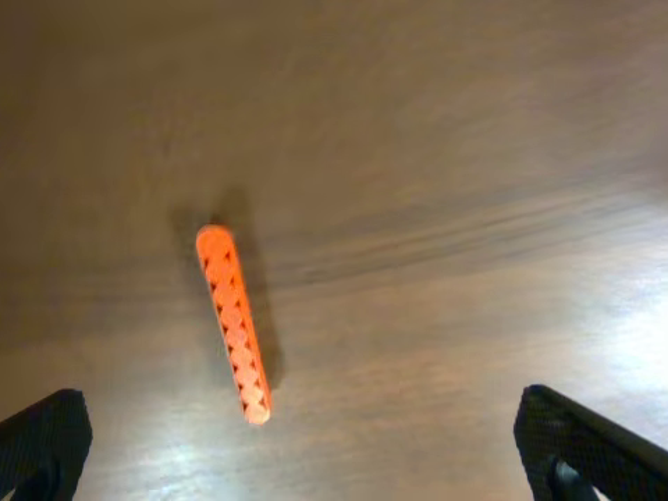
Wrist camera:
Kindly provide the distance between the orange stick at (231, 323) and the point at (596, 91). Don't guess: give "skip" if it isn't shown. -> roughly 22.6 centimeters
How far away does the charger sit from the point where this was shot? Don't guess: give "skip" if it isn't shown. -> skip
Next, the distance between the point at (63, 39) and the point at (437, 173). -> roughly 21.0 centimeters
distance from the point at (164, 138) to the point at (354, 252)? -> roughly 12.2 centimeters
